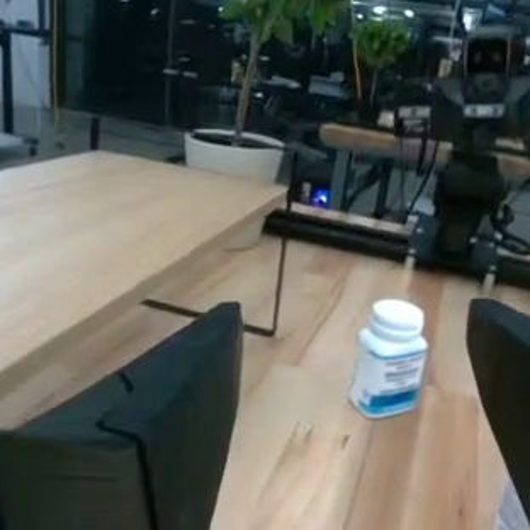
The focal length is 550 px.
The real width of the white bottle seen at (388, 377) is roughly 5.1 centimeters.
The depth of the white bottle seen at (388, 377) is 41.5 centimeters.
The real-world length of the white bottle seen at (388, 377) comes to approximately 9.2 centimeters.
